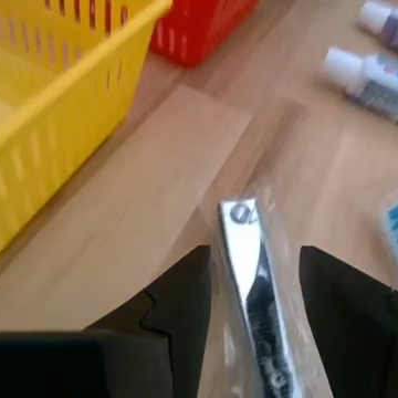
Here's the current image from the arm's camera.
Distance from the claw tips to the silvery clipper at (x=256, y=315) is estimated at 2.3 centimeters.
